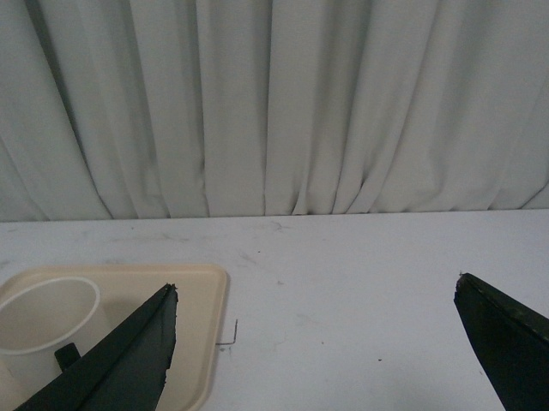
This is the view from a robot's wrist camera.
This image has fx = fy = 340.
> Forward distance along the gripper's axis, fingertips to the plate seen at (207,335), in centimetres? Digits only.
19.3
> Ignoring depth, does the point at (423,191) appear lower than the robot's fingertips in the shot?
no
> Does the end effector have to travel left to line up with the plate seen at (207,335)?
yes
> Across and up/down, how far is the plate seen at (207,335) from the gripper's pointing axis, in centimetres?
8.7 to the left, then 25.5 down
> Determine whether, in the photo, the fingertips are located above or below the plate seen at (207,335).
above
